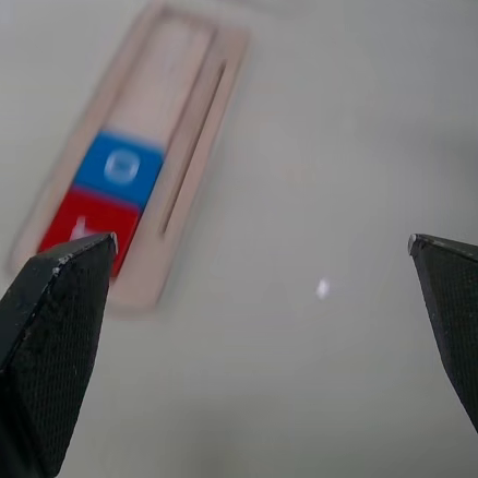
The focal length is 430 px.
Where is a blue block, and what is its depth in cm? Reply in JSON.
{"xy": [121, 166], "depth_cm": 18.5}
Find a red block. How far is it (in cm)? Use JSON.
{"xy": [85, 213], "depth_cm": 17.2}
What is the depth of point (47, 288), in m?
0.07
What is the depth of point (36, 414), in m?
0.06
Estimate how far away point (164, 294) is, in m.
0.17
